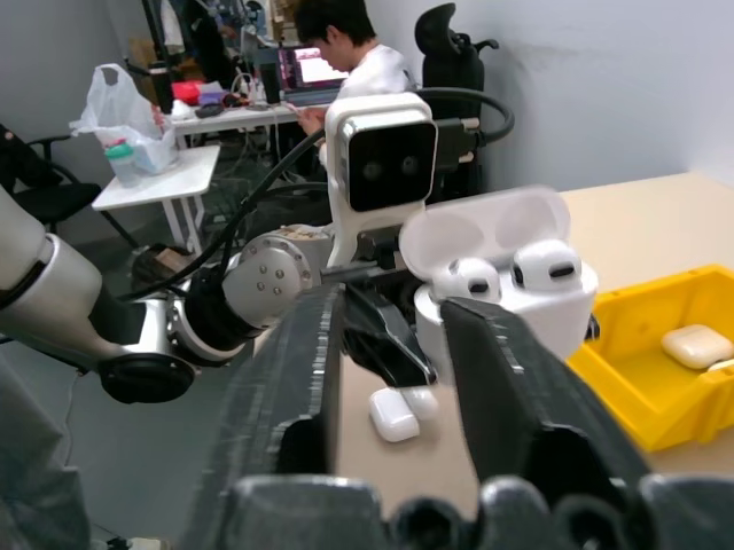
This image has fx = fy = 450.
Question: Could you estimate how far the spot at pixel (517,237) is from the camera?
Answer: About 17.2 centimetres

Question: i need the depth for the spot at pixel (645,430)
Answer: About 30.4 centimetres

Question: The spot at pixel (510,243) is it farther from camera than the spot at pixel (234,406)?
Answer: Yes

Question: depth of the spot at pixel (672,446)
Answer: About 31.0 centimetres

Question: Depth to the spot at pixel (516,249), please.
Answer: About 17.0 centimetres

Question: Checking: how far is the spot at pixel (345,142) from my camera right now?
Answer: About 18.3 centimetres

